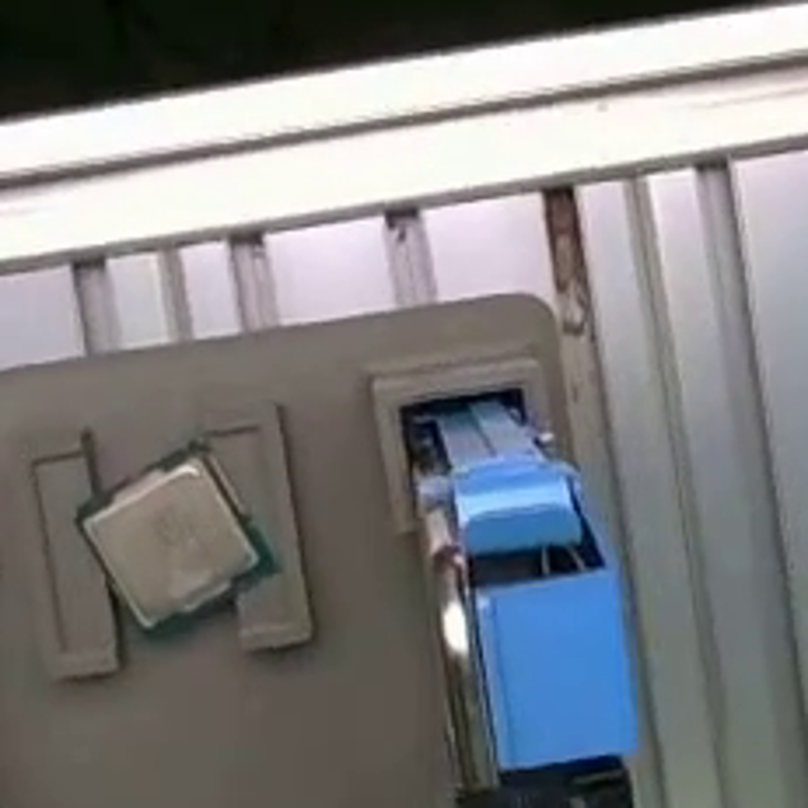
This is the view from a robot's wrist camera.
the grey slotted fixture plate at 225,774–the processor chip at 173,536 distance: 64 mm.
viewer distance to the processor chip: 330 mm.
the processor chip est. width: 35 mm.
